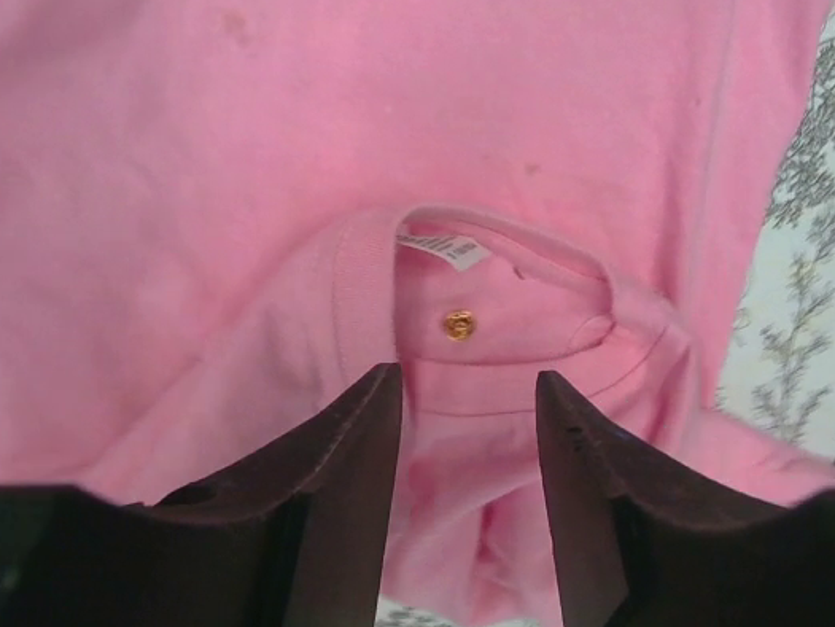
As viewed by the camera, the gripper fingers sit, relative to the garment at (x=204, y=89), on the right.
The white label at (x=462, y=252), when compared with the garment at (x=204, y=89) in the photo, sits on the right.
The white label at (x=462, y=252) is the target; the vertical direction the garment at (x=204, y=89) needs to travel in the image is down.
